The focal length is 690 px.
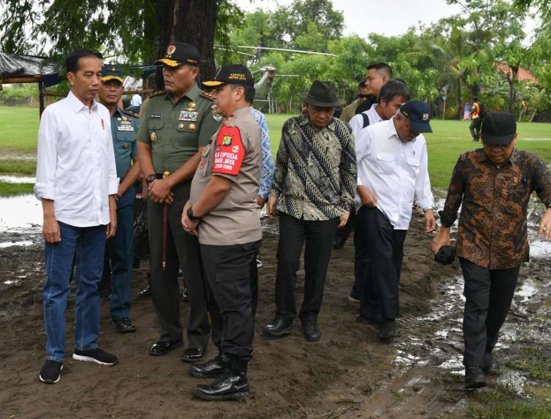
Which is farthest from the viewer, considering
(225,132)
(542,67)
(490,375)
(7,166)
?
(542,67)

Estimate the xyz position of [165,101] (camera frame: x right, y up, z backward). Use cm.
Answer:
(-77, 76, -483)

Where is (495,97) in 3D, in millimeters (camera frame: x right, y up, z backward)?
(17800, 9118, -55981)

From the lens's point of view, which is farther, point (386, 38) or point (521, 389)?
point (386, 38)

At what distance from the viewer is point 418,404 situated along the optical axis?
4460 mm

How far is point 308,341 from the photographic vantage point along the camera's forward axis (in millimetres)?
5450

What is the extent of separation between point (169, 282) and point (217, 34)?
22.7 feet

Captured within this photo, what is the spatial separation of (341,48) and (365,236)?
57.6 meters

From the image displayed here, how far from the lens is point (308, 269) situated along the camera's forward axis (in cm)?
551

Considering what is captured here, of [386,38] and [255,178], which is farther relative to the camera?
[386,38]

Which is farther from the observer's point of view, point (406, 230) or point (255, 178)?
point (406, 230)

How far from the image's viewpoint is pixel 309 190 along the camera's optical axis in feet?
17.5

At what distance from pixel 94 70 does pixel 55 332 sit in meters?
1.71

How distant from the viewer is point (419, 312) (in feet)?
21.3

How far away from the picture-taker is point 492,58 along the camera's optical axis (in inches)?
2169

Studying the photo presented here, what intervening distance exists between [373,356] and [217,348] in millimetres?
1189

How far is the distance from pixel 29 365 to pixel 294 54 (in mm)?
72977

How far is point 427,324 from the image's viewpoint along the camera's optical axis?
6156mm

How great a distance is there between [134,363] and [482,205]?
264 centimetres

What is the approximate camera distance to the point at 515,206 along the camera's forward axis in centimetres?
465

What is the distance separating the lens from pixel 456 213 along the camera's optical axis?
16.3 feet

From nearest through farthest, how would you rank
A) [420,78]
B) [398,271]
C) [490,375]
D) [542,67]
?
1. [490,375]
2. [398,271]
3. [542,67]
4. [420,78]

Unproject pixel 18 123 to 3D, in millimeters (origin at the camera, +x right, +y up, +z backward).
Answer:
(-13555, 4538, -36524)
